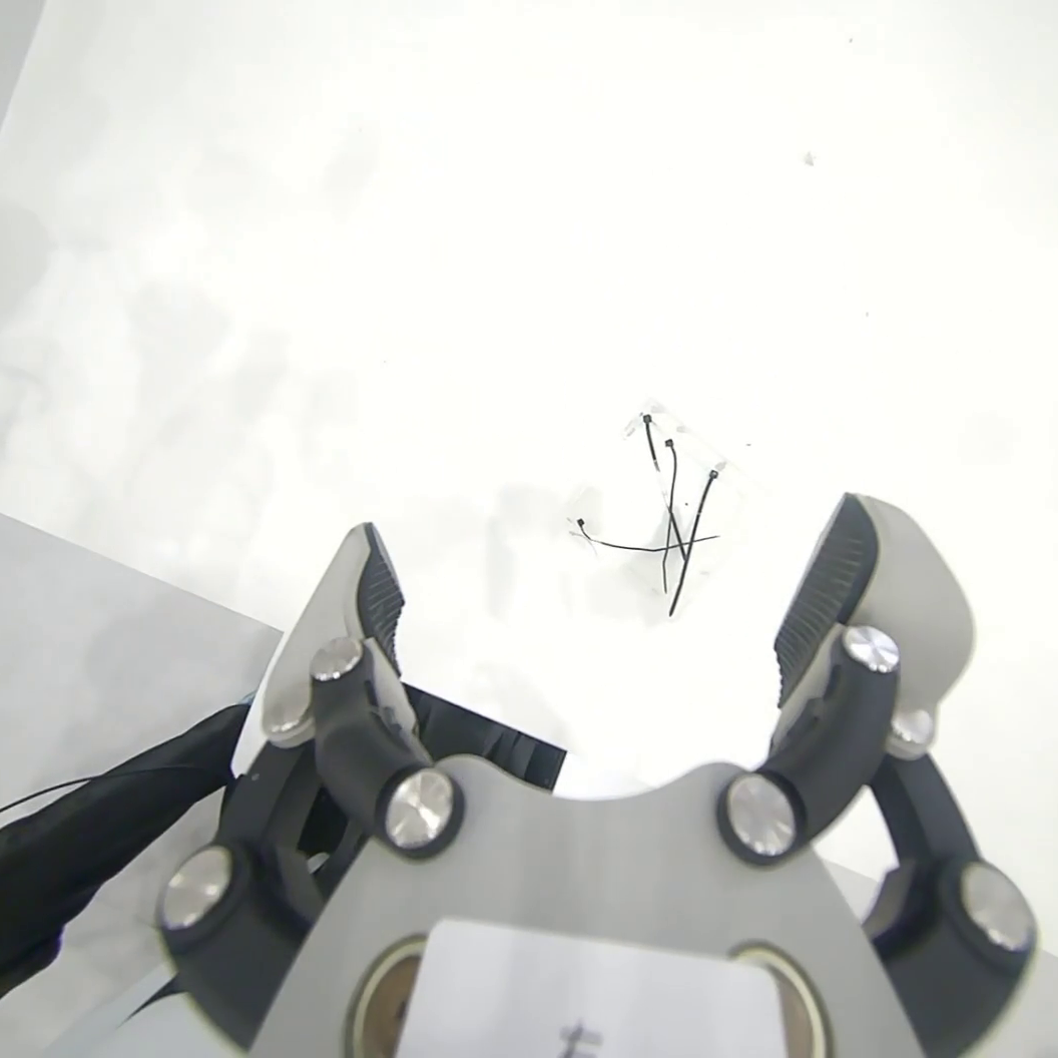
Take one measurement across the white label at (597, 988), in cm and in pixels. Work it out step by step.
Real size ≈ 3.4 cm
Edge pixels: (415, 988), (775, 988)
Apparent size = 775 - 415 = 360 px
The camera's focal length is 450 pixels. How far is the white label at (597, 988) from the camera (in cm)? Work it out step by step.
Distance from the camera = focal length · real size / apparent size = 450 · 3.4 / 360 = 4.2 cm
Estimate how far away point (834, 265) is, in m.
0.286
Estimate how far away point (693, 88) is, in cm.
28.9
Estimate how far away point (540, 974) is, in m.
0.043
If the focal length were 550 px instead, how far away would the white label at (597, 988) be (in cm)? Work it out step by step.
Distance from the camera = focal length · real size / apparent size = 550 · 3.4 / 360 = 5.2 cm
